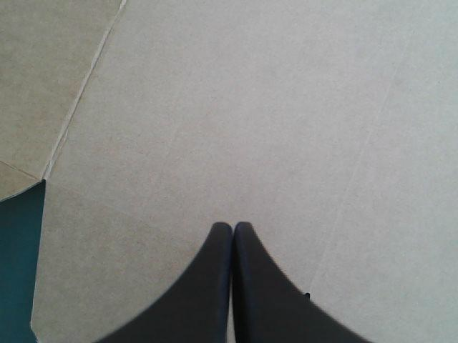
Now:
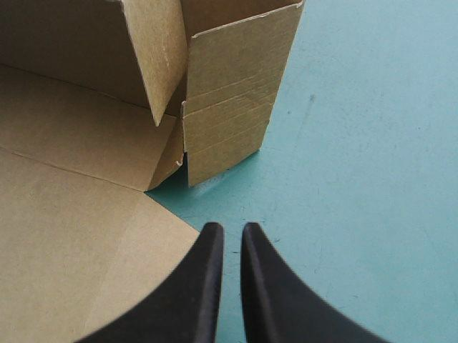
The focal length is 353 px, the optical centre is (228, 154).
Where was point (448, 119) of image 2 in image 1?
out of view
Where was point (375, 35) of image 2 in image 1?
out of view
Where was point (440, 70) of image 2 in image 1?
out of view
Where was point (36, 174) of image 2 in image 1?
[24, 50]
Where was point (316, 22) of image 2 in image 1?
out of view
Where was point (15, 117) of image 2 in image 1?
out of view
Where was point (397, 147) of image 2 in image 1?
out of view
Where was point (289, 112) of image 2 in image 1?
out of view
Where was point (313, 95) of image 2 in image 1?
out of view
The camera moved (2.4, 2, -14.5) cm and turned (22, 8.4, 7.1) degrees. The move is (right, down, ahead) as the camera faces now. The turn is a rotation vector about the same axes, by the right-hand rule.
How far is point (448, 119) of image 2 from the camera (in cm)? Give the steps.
Match in image 1: out of view, so can't triangulate
Depth by eye ≈ 43.9 cm
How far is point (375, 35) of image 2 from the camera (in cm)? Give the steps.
Match in image 1: out of view, so can't triangulate
Depth by eye ≈ 49.3 cm
